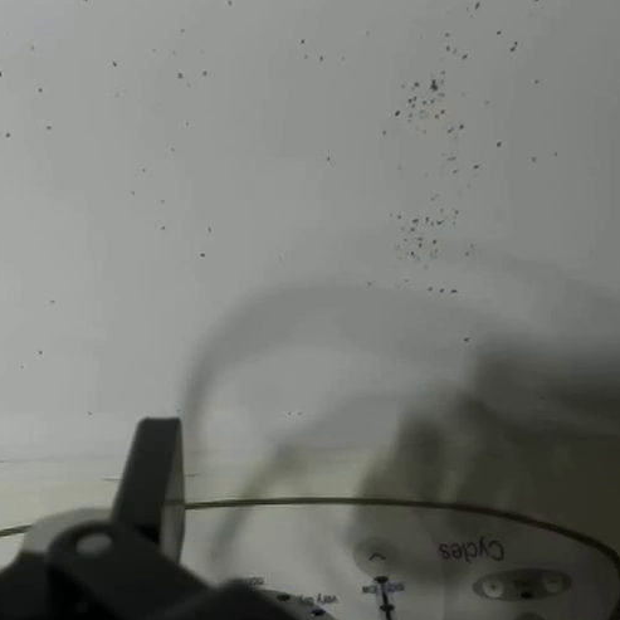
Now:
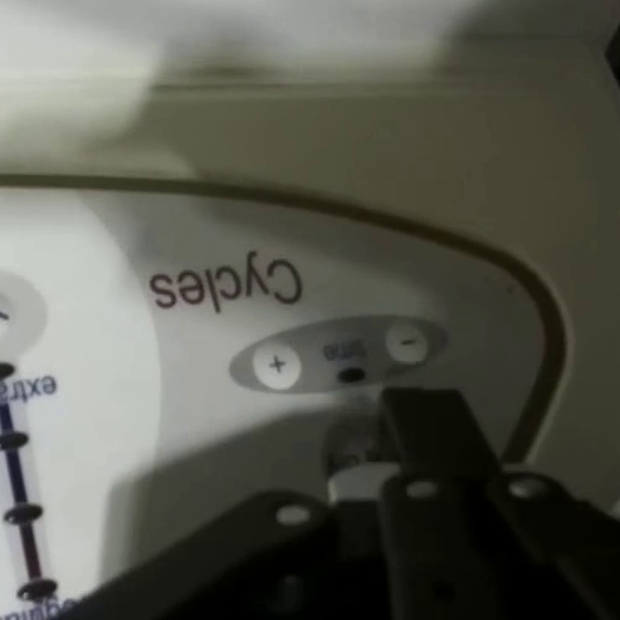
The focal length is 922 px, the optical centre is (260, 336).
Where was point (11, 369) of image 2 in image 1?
[386, 579]
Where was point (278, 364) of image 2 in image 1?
[493, 586]
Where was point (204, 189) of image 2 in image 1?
[461, 508]
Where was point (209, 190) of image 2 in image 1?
[463, 508]
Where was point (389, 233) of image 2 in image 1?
[544, 531]
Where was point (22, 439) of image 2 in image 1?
[391, 607]
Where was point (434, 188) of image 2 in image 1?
[566, 510]
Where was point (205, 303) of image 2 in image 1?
[462, 558]
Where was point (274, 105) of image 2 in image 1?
[491, 469]
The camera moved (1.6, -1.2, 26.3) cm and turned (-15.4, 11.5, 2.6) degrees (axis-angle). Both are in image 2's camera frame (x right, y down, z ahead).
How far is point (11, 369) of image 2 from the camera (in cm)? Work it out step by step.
Match in image 1: (386, 579)
Lens distortion: small
Without the rotation = (386, 579) rotated by (15.4, -11.5, -2.6) degrees = (203, 323)
Shift in x = 203 - 11 = 192 px
Pixels from centre = 203 - 260 = -57 px
Depth = (focal length * move right - pixels from centre * move ahead) / shift = (922 * 1.6 - (-57) * 26.3) / 192 = (1475.2 - (-1499.1)) / 192 = 2974.3 / 192 = 15.5 cm
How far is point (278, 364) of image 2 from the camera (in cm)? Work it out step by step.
Match in image 1: (493, 586)
Lens distortion: small
Without the rotation = (493, 586) rotated by (15.4, -11.5, -2.6) degrees = (303, 322)
Shift in y = 322 - 364 = -42 px
Pixels from centre = 322 - 336 = -14 px
Depth = (focal length * move down - pixels from centre * move ahead) / shift = (922 * (-1.2) - (-14) * 26.3) / (-42) = (-1106.4 - (-368.2)) / (-42) = -738.2 / (-42) = 17.6 cm
